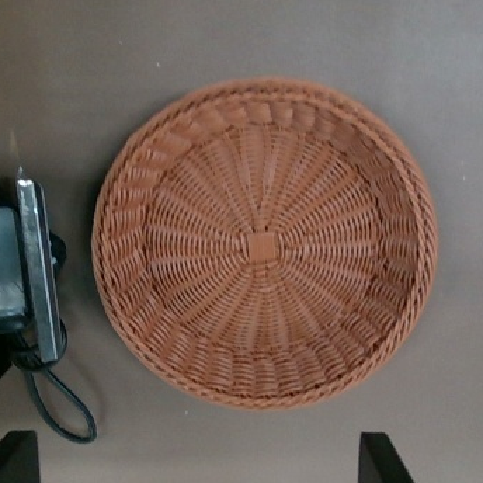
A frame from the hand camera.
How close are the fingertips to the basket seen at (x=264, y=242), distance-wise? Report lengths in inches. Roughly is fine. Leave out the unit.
14
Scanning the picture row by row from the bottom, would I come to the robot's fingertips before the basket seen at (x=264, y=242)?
yes
